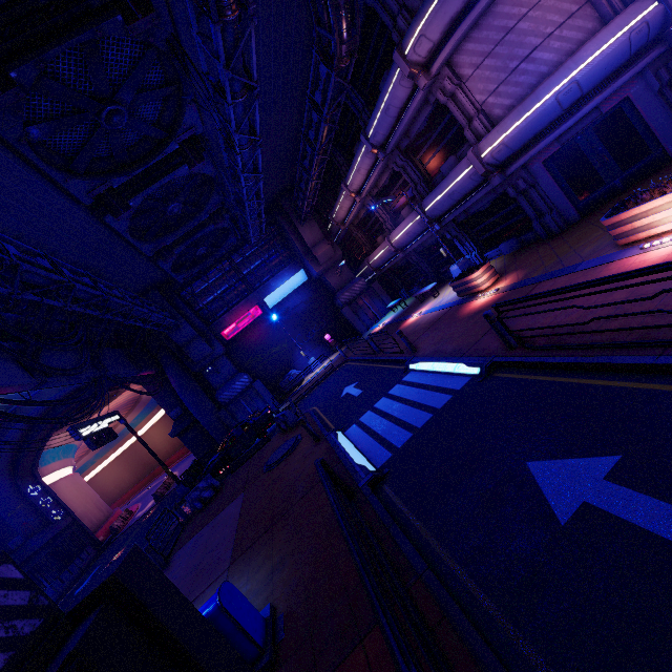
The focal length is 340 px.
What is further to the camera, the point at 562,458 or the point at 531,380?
the point at 531,380

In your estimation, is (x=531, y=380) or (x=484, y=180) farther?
(x=484, y=180)

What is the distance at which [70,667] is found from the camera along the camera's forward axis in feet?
8.98

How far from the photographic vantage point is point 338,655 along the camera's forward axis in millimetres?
4223

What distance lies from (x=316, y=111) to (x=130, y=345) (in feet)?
67.1

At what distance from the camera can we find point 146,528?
23.2 meters

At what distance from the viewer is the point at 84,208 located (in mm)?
13359

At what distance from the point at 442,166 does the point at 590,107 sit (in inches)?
241

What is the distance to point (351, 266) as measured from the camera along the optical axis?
3250 centimetres

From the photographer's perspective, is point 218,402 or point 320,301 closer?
point 218,402

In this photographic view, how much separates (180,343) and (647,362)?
86.0 ft

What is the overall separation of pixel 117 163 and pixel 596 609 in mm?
15505

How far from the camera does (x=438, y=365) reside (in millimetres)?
10391

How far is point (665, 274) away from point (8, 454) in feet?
130

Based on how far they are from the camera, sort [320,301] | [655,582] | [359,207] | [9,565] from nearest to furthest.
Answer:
[655,582] → [9,565] → [359,207] → [320,301]

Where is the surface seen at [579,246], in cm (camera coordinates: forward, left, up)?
(1047, -757, 280)

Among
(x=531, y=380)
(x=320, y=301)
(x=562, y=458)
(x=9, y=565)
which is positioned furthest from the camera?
(x=320, y=301)

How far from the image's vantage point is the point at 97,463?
6266 cm

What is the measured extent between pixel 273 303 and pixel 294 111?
1604 cm

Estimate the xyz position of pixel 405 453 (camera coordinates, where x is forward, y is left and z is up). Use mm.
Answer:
(7645, -1589, -2664)

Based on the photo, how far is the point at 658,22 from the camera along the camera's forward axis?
974 cm

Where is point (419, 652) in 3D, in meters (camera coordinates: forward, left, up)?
(3.58, -0.89, -3.37)

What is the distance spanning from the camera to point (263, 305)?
98.3 ft
